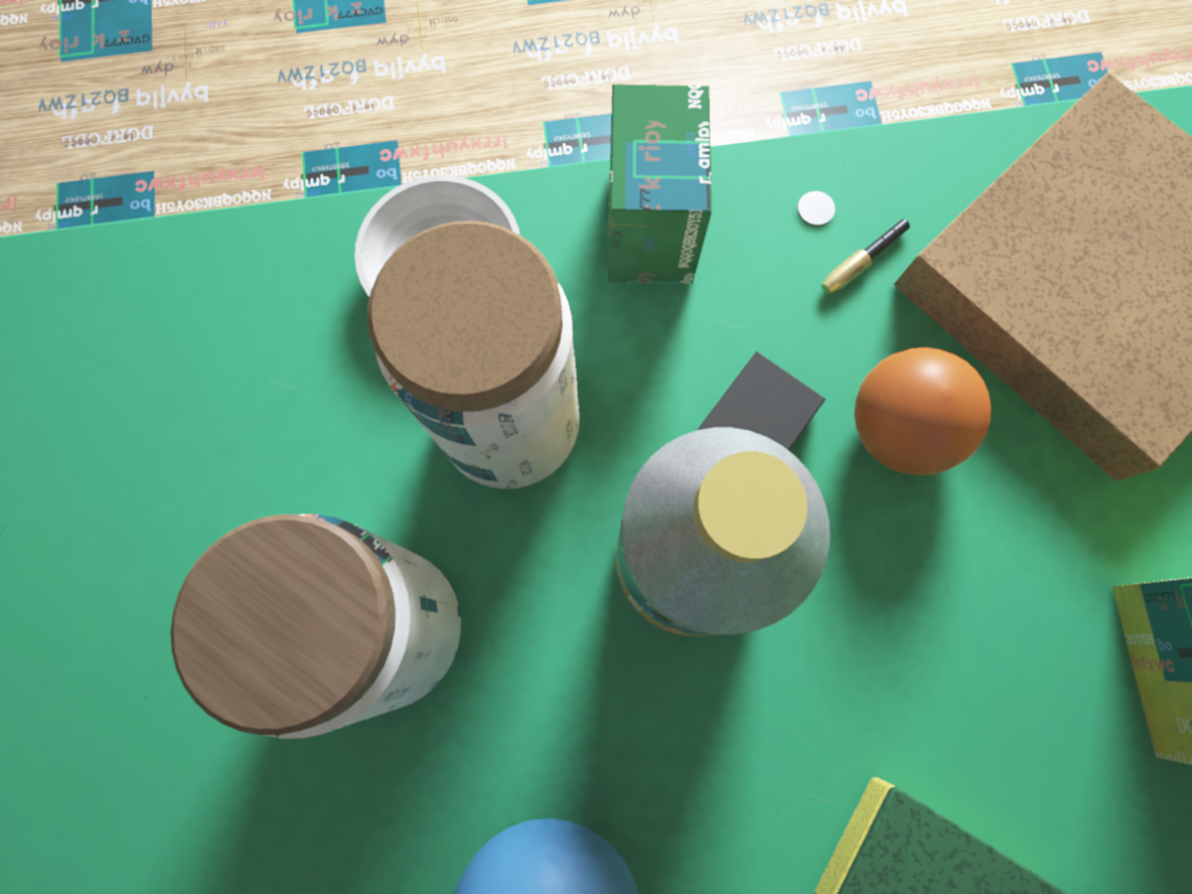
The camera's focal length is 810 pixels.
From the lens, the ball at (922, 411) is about 33.6 cm away.
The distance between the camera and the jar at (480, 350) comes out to 25.2 cm.
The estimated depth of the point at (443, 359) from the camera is 25.1 cm.
